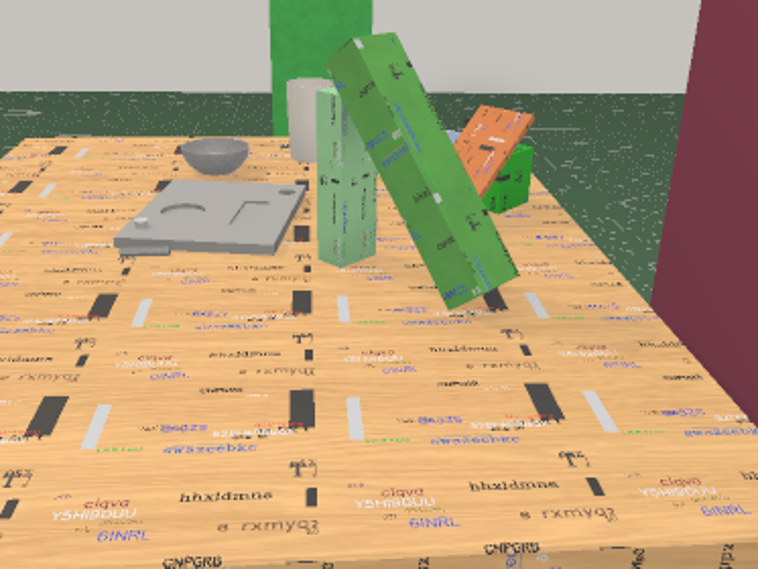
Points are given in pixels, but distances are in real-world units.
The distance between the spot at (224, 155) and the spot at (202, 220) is 7.6 inches.
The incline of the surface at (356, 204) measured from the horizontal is 90 degrees.
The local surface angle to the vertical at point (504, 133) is 53 degrees.
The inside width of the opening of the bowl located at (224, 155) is 3.4 inches.
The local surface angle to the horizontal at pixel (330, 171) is 90 degrees.
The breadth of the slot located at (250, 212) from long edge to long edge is 1.2 inches.
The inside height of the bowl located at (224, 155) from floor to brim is 1.2 inches.
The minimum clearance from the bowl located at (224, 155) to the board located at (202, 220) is 1.7 inches.
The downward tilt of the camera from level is 24 degrees.
